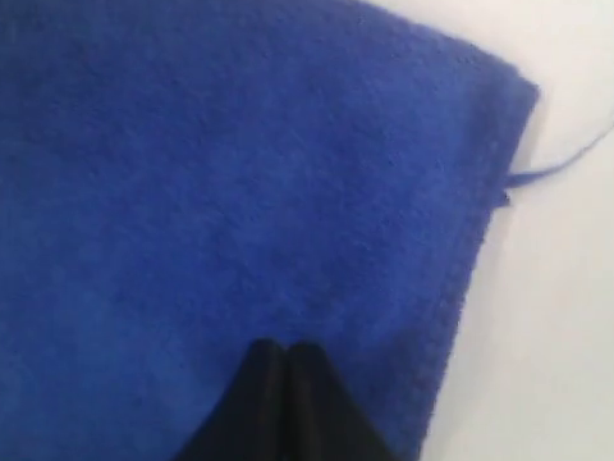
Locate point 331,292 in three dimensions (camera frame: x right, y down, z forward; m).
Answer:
(0.006, 0.014, 0.146)

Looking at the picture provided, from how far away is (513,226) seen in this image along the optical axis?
15.0 centimetres

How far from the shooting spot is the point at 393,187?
14.6 cm

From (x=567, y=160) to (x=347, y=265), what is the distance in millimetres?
57

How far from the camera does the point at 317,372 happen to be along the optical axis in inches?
4.02

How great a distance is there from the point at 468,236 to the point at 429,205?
0.01 meters

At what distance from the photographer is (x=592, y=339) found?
0.499 feet

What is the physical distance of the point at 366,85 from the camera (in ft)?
0.48

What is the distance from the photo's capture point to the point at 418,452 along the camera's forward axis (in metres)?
0.15

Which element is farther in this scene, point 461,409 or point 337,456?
point 461,409

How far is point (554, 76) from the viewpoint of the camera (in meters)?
0.15

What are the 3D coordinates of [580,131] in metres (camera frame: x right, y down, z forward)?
(0.063, -0.023, 0.149)

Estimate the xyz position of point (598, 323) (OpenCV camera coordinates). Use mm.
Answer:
(68, 22, 152)

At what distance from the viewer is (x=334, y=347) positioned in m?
0.14

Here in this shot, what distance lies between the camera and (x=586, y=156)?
149mm

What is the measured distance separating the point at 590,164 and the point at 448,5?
49mm

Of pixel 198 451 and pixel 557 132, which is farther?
pixel 557 132

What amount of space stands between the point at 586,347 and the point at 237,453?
10.4cm

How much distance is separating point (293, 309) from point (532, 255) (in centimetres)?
5.7
